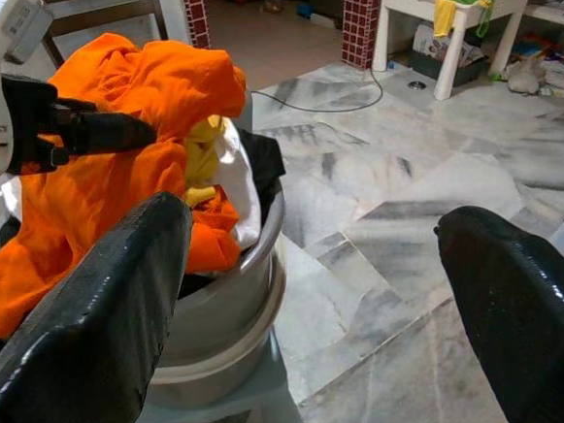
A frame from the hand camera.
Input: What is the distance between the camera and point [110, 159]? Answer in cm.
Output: Its depth is about 32.2 cm.
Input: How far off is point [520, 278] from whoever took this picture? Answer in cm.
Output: Roughly 6.8 cm.
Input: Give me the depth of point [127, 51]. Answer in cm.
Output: 43.7 cm.
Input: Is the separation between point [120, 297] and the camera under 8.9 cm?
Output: yep
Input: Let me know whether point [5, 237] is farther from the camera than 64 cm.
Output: nope
